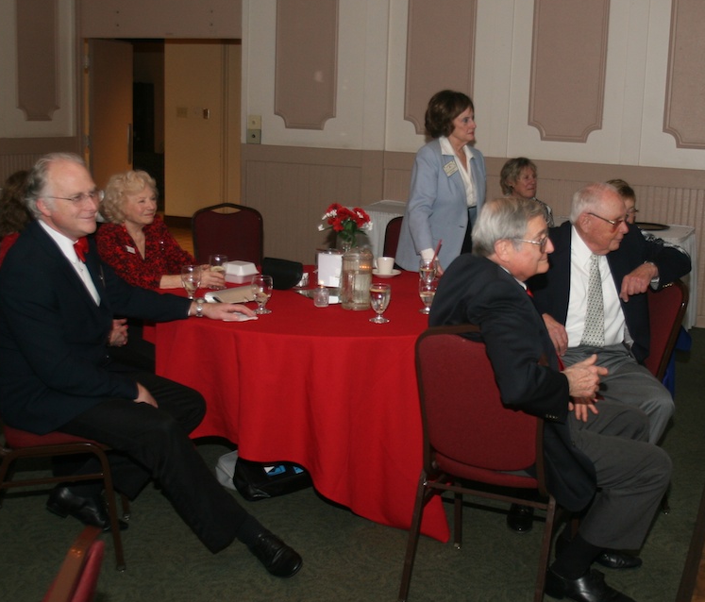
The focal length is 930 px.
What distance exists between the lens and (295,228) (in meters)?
8.11

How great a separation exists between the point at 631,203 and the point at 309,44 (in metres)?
4.31

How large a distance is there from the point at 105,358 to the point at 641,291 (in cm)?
186

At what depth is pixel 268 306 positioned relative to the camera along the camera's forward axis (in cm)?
340

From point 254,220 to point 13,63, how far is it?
433 cm

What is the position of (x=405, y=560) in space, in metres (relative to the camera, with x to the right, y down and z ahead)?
(0.16, 0.77, 2.75)

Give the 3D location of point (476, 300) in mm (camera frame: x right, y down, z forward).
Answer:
(330, -1, 2472)

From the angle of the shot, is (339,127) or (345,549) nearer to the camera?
(345,549)

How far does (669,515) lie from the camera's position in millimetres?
3465

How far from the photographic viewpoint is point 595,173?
6866 millimetres

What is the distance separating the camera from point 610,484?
2.62m

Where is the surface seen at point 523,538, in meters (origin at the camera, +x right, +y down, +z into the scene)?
(0.60, 0.83, 3.23)

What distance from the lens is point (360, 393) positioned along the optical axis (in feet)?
9.93

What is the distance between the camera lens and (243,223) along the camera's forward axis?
16.4 ft

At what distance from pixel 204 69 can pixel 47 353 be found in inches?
338

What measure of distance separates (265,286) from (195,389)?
44cm

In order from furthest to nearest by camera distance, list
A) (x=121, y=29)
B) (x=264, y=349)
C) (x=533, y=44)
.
(x=121, y=29) → (x=533, y=44) → (x=264, y=349)

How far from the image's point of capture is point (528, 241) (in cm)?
261

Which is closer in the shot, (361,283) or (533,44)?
(361,283)

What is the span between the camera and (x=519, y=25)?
6.94 metres

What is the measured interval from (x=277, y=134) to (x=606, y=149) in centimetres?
281

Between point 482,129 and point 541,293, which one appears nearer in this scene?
point 541,293

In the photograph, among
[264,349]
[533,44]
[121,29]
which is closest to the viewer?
[264,349]
